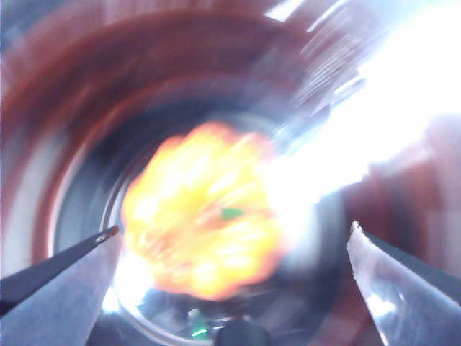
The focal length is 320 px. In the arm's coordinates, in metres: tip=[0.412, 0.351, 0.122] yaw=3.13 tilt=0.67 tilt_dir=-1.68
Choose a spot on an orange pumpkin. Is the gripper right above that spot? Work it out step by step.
Orange pumpkin: pixel (204, 220)
Going straight down, the gripper lands at: (234, 235)
Error right in the image ≈ -0.013 m
Error up in the image ≈ 0.006 m
Image right, in the arm's axes = (cos(yaw), sin(yaw)) = (cos(3.13), sin(3.13)) = (-1.000, 0.012)
Image up, in the arm's axes = (-sin(yaw), cos(yaw)) = (-0.012, -1.000)
Move = error right × image right + error up × image up = -0.013 × (-1.000, 0.012) + 0.006 × (-0.012, -1.000) = (0.013, -0.006) m
New position = tip + move = (0.412, 0.351) + (0.013, -0.006) = (0.425, 0.345) m
Length of the move = √(0.013² + (-0.006)²) = 0.014 m
Lined up (within 0.02 m)? 0.014 < 0.02, so yes
